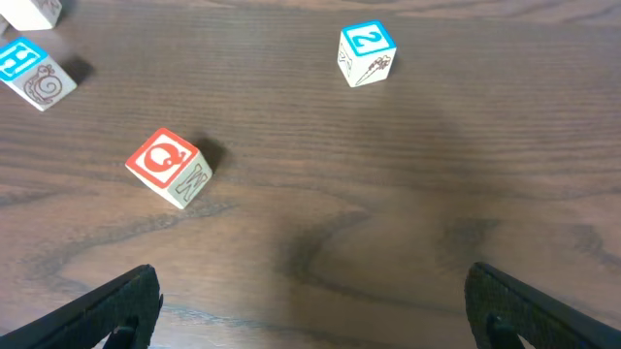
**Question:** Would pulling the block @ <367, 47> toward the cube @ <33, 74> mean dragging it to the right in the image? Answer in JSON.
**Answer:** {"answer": "no"}

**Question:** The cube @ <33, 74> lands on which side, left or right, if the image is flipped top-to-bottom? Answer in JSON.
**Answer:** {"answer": "left"}

